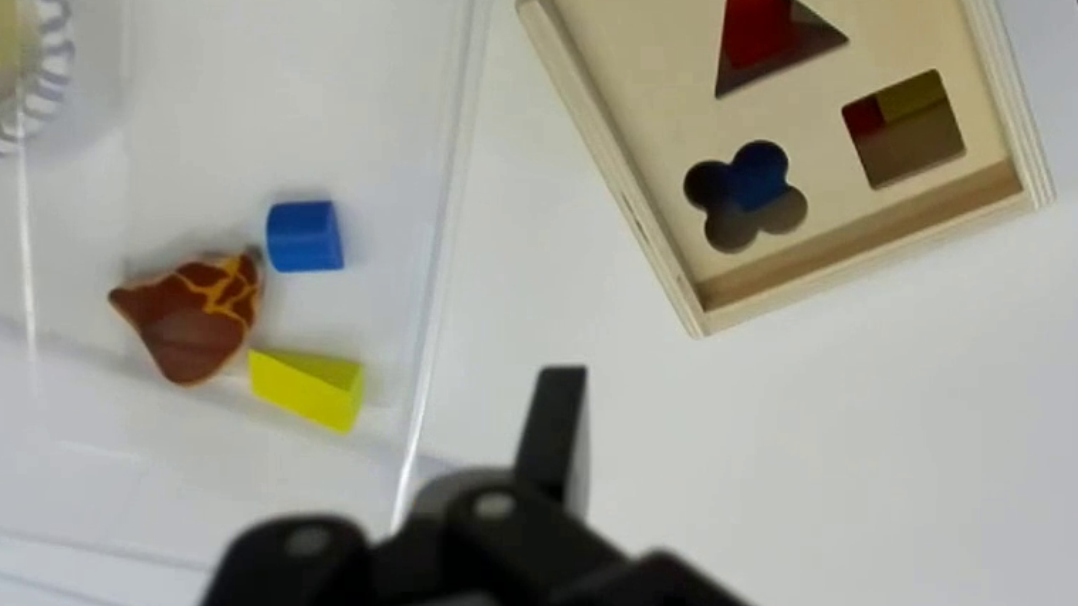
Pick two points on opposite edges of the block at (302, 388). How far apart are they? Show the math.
Physical size: about 5.7 cm
Edge pixels: (251, 378), (361, 400)
Size in the image = sqrt((361 - 251)^2 + (400 - 378)^2) = 112 px
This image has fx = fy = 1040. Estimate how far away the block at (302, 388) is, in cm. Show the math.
Depth = focal length * physical size / size in the image = 1040 * 5.7 / 112 = 52.9 cm
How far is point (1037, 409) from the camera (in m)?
0.568
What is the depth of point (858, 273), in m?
0.369
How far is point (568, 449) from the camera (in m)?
0.131
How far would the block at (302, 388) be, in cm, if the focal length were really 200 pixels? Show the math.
Depth = focal length * physical size / size in the image = 200 * 5.7 / 112 = 10.2 cm
